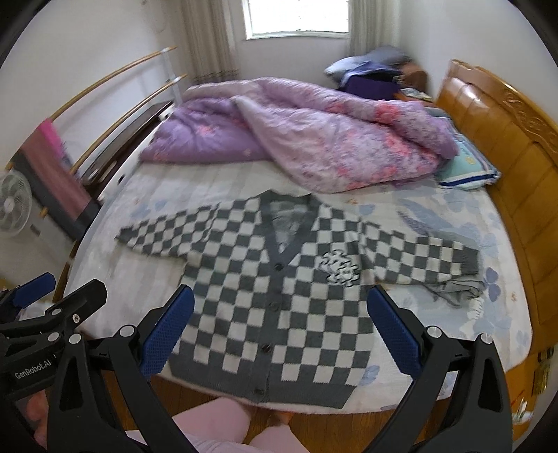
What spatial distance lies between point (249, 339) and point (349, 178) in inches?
24.98

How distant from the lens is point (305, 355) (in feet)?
1.54

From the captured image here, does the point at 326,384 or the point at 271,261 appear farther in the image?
the point at 271,261

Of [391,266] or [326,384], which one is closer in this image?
[326,384]

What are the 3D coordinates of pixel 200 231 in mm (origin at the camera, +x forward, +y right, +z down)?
(706, -269, 8)

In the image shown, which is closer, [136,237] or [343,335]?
[343,335]

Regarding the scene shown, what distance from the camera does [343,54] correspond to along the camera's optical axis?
6.757 feet

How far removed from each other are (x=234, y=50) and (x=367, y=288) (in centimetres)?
316.6

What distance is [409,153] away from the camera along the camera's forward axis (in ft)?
2.35

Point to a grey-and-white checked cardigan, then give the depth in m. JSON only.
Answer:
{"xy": [276, 286], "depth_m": 0.577}

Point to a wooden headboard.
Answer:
[506,132]

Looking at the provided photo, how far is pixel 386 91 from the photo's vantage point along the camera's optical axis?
5.105ft

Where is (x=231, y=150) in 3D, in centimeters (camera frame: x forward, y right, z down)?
(90.9, -21.5, -35.0)

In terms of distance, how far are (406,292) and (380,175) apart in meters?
0.44

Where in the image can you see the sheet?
(424, 334)

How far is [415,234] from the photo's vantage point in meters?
0.67

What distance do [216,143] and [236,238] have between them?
20.69 inches

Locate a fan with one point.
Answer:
[14,202]

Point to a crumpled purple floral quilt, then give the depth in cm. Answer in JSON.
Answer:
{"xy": [314, 136], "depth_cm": 82.4}

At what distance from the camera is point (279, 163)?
86.7cm

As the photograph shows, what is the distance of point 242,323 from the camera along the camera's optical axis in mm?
523

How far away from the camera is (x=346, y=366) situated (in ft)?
1.45
